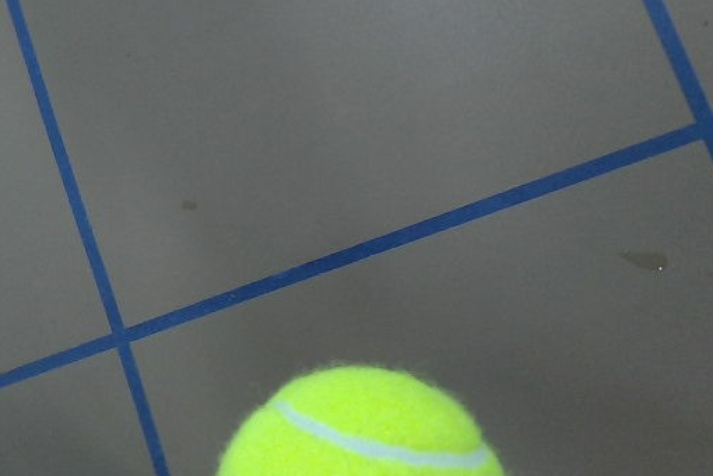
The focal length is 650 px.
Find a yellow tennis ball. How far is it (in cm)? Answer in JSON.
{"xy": [358, 457], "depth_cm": 12.0}
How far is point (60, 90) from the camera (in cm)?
47.2
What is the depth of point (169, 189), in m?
0.447
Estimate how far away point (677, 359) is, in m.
0.366
